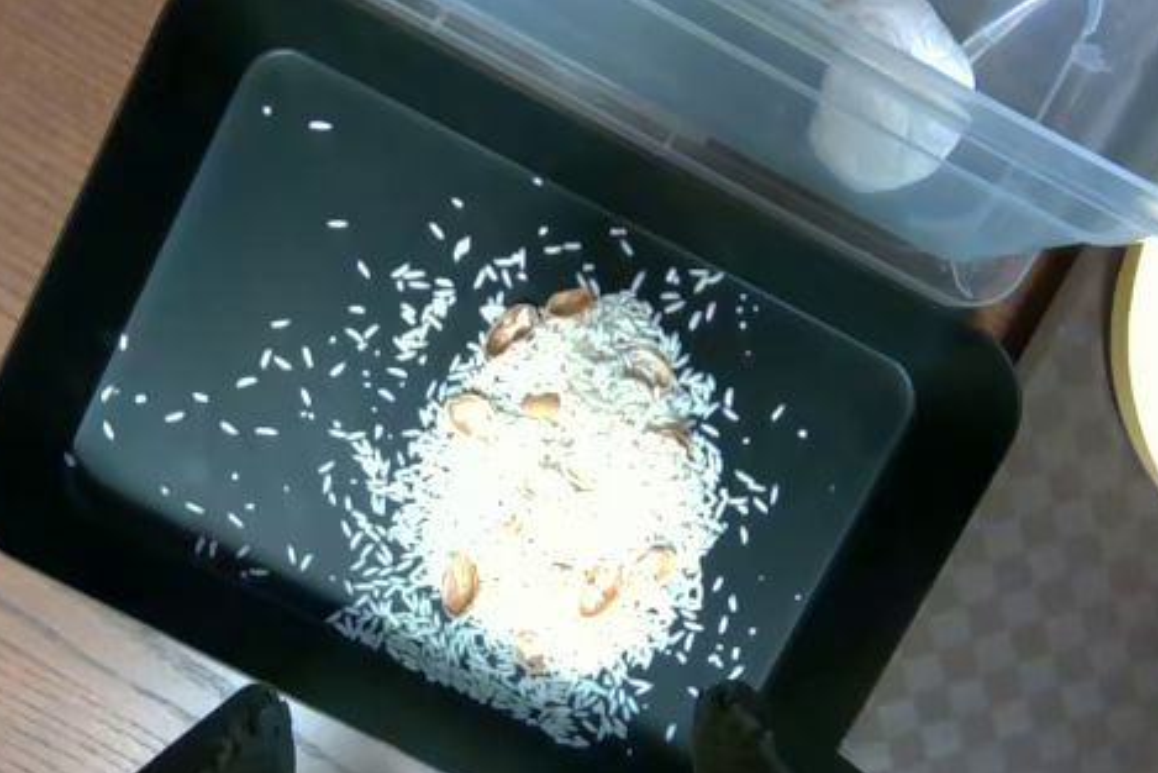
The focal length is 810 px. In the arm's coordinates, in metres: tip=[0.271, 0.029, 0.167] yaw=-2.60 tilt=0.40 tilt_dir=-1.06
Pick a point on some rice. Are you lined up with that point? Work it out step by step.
Rice: at (561, 492)
Spot straight below the gripper: (474, 512)
Gap right in the image ≈ 0.029 m
Gap up in the image ≈ 0.007 m
Image right, in the arm's axes = (cos(yaw), sin(yaw)) = (cos(-2.60), sin(-2.60)) = (-0.857, -0.516)
Image up, in the arm's axes = (-sin(yaw), cos(yaw)) = (0.516, -0.857)
Move = gap right × image right + gap up × image up = 0.029 × (-0.857, -0.516) + 0.007 × (0.516, -0.857) = (-0.021, -0.021) m
Target = tip + move = (0.271, 0.029) + (-0.021, -0.021) = (0.250, 0.008) m
Length of the move = √((-0.021)² + (-0.021)²) = 0.030 m
Lined up (within 0.02 m)? 0.030 ≥ 0.02, so no
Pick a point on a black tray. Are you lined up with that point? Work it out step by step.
Black tray: at (245, 233)
Spot straight below the gripper: (474, 512)
Gap right in the image ≈ -0.076 m
Gap up in the image ≈ 0.090 m
Image right, in the arm's axes = (cos(yaw), sin(yaw)) = (cos(-2.60), sin(-2.60)) = (-0.857, -0.516)
Image up, in the arm's axes = (-sin(yaw), cos(yaw)) = (0.516, -0.857)
Move = gap right × image right + gap up × image up = -0.076 × (-0.857, -0.516) + 0.090 × (0.516, -0.857) = (0.112, -0.038) m
Target = tip + move = (0.271, 0.029) + (0.112, -0.038) = (0.383, -0.009) m
Length of the move = √(0.112² + (-0.038)²) = 0.118 m
Lined up (within 0.02 m)? 0.118 ≥ 0.02, so no
